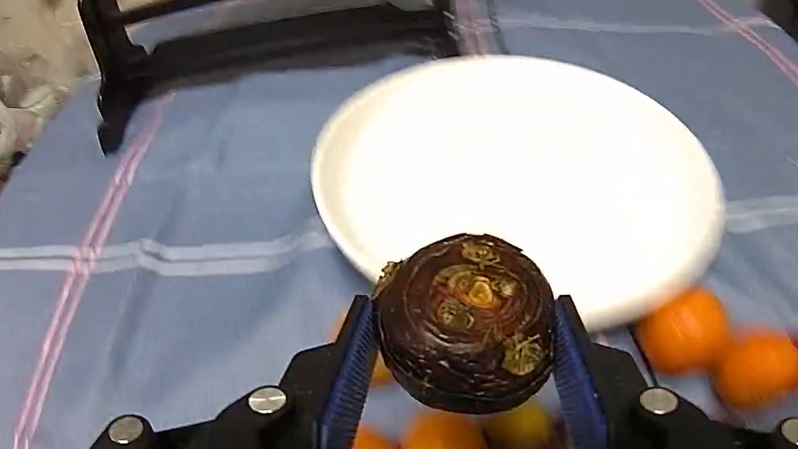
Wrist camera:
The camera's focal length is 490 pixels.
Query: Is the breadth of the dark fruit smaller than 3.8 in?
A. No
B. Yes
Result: B.
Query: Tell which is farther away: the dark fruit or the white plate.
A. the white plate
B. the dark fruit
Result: A.
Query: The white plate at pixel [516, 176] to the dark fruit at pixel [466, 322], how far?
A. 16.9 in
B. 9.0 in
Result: B.
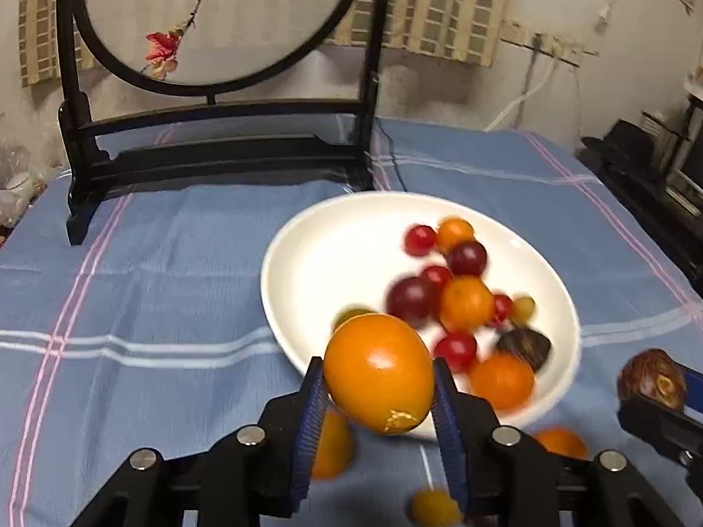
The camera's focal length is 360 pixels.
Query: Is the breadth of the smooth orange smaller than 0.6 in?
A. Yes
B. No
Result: B.
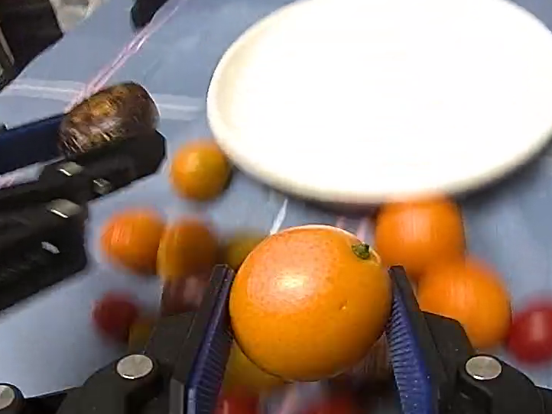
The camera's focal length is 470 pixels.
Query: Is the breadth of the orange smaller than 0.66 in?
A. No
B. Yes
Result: A.
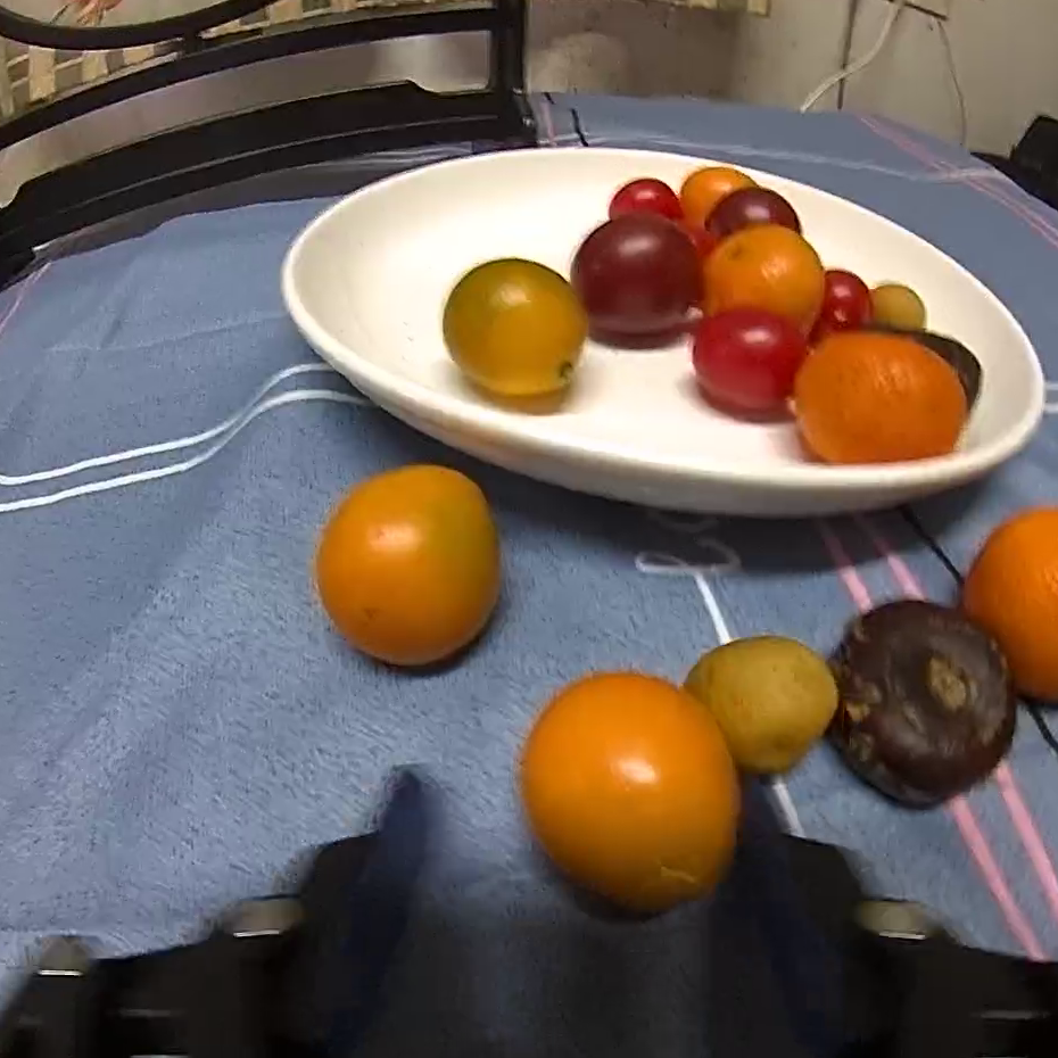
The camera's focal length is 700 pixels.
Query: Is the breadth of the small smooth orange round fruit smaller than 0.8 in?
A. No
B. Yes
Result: A.
